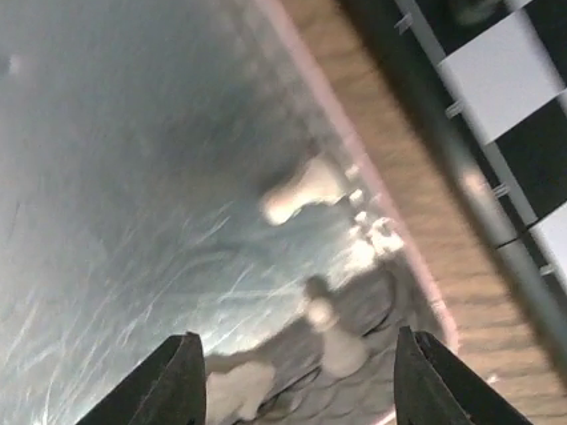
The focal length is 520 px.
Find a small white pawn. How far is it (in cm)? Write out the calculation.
Position in the image: (317, 185)
Edge pixels: (270, 222), (336, 170)
Apparent span = √((336 − 270)² + (222 − 170)²) = 84 px
True span ≈ 2.6 cm
Depth = focal length × true span ÷ apparent span = 520 × 2.6 ÷ 84 = 16.1 cm
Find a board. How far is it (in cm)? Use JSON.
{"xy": [566, 108], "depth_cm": 17.6}
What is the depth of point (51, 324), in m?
0.162
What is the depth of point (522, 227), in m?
0.176
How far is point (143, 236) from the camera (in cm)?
16.6
